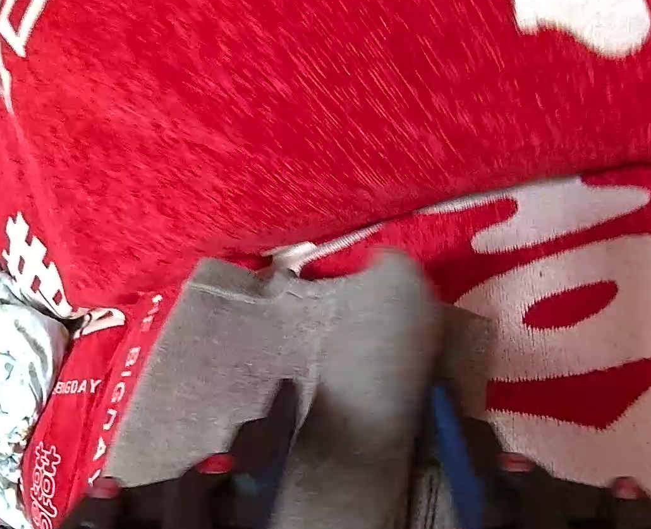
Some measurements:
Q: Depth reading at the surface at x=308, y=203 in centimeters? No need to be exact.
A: 21 centimeters.
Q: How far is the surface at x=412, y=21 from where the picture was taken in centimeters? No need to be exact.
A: 12 centimeters.
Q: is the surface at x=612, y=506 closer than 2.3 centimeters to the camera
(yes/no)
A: No.
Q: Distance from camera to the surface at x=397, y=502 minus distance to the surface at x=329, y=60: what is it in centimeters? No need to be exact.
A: -3 centimeters.
